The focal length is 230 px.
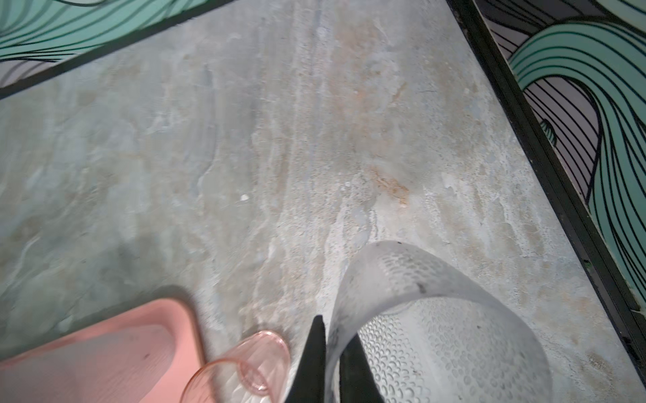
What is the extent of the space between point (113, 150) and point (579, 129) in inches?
22.14

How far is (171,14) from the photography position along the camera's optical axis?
0.338m

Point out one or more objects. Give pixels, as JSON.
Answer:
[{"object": "clear dimpled tumbler", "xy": [437, 331]}]

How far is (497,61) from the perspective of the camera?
29.1 cm

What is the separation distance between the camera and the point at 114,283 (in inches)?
10.45

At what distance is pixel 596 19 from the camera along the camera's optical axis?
218 millimetres

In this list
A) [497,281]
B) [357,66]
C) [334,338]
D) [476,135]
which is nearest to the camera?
[334,338]

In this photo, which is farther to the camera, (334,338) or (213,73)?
(213,73)

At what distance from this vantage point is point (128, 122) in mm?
300

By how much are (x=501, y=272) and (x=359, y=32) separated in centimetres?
32.1

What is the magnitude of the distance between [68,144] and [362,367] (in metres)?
0.438

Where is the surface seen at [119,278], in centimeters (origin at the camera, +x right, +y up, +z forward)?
(-24.6, -8.8, 26.6)

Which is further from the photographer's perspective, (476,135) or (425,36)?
(425,36)

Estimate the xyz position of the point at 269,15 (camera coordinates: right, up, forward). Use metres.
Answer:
(-0.082, 0.238, 0.314)

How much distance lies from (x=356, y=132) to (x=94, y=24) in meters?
0.410

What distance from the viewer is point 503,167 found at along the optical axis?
10.27 inches

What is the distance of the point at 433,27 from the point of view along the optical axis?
296 millimetres

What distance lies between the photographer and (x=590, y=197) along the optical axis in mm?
254
